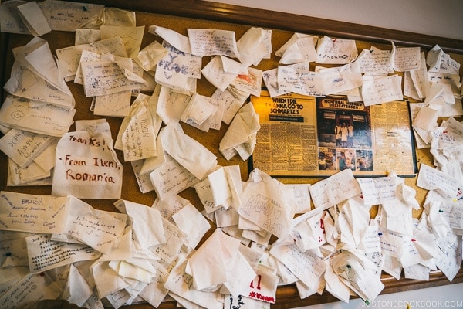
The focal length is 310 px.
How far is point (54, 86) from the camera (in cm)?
68.8
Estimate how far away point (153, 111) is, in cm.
73.8
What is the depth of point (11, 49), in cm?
68.9
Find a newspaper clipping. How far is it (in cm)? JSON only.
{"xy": [332, 136], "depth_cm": 87.3}
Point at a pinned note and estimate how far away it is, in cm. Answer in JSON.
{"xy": [86, 167], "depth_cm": 70.9}
